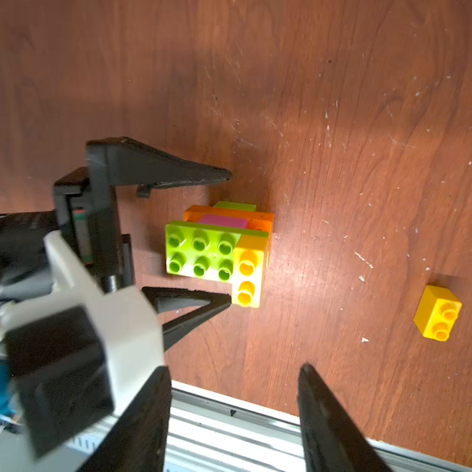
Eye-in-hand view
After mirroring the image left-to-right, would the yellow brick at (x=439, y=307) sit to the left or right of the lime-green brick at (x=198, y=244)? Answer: left
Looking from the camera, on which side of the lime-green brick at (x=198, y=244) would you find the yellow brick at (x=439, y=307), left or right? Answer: right
